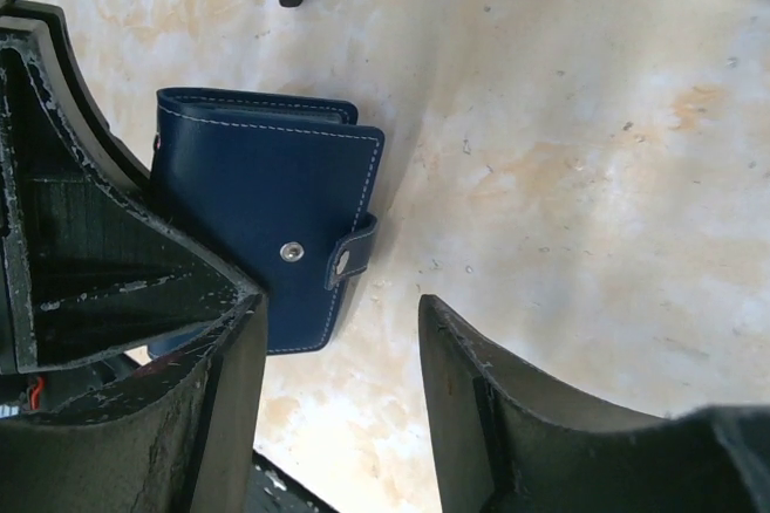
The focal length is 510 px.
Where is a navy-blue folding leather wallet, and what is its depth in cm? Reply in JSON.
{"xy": [267, 158], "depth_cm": 16.7}
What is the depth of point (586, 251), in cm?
17.2
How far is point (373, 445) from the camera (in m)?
0.224
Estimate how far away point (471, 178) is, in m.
0.190
